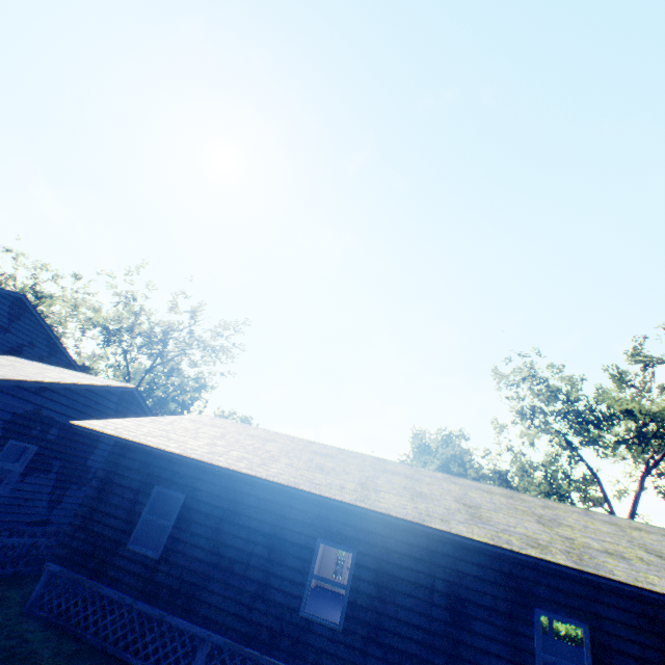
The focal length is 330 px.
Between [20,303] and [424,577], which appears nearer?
[424,577]

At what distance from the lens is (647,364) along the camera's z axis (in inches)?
912

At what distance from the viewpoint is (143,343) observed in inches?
1494

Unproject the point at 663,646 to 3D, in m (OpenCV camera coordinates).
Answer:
(6.69, 6.36, 6.72)

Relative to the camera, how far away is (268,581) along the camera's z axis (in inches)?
322

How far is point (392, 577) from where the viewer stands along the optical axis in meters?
7.89

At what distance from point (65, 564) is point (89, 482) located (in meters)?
5.55

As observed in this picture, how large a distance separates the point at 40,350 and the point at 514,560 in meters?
25.9

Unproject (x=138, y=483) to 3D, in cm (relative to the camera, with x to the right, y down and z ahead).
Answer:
(-574, 448, 984)

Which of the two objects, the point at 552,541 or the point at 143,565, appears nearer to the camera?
the point at 552,541

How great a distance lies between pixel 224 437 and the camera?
11766mm

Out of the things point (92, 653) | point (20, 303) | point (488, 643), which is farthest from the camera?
point (20, 303)

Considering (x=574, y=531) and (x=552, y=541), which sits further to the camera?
(x=574, y=531)

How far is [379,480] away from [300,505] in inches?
103

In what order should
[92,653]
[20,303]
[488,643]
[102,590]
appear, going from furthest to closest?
[20,303]
[102,590]
[92,653]
[488,643]

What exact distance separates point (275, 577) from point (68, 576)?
559cm

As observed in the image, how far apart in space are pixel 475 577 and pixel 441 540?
966 millimetres

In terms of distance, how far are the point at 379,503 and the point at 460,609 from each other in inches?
109

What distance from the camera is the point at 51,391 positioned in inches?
461

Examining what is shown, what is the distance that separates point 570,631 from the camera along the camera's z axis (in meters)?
24.3

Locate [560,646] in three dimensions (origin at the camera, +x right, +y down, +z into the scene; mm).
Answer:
(10112, 13936, 14742)

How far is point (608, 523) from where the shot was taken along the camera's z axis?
35.1 feet

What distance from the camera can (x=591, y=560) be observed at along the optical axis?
7.06 metres
